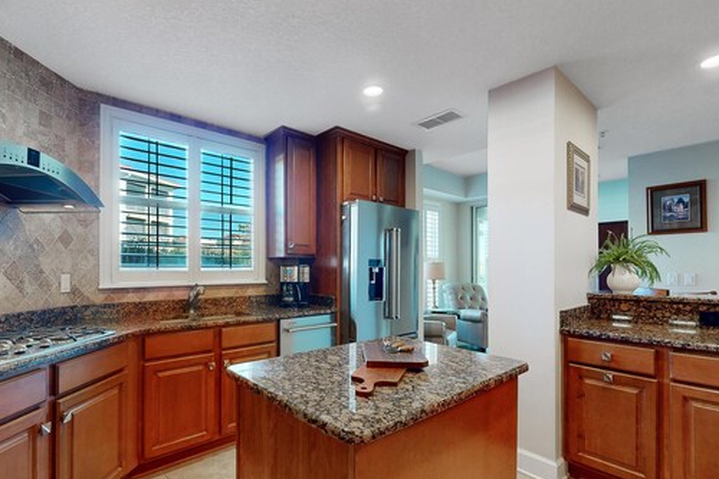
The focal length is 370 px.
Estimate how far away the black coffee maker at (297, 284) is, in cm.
342.2
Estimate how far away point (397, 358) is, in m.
1.345
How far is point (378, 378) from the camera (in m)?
1.175
